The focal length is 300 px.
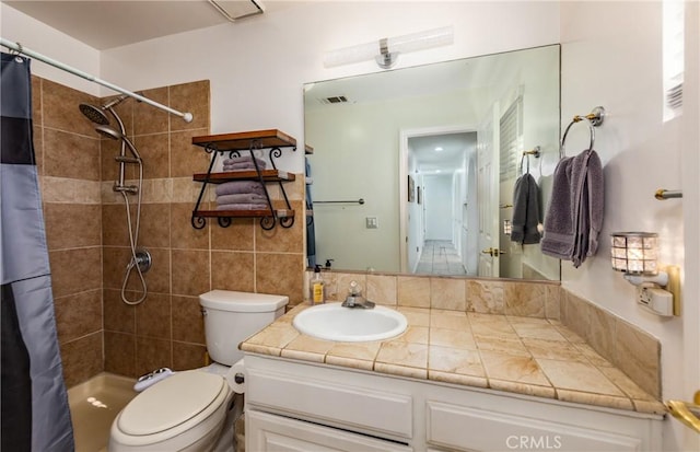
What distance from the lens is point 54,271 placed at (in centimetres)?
173

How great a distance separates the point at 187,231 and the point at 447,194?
4.95 feet

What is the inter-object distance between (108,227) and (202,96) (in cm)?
109

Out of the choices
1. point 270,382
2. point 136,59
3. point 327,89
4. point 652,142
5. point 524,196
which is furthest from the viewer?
point 136,59

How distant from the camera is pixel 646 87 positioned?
743 mm

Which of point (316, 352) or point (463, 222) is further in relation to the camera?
point (463, 222)

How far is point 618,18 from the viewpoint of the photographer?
866 mm

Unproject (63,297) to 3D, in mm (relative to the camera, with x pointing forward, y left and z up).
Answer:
(1786, 1719, -427)

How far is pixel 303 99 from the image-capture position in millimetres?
1563

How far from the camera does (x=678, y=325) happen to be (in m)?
0.65

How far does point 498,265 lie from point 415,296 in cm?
40

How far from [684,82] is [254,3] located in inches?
65.6

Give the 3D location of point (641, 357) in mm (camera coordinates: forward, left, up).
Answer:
(758, -743, -335)

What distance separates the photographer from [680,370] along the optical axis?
64cm

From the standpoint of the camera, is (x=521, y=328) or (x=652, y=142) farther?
(x=521, y=328)

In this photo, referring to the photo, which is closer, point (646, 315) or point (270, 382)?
point (646, 315)

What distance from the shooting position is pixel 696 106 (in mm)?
559

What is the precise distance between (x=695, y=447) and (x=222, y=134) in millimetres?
2005

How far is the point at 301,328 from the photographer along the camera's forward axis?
1.15 m

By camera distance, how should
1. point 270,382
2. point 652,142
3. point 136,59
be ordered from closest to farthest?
1. point 652,142
2. point 270,382
3. point 136,59

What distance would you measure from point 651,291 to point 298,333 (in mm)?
1039

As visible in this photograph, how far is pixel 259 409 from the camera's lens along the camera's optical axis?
1048 mm

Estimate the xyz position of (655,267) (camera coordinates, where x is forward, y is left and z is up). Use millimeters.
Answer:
(690, -710, -97)
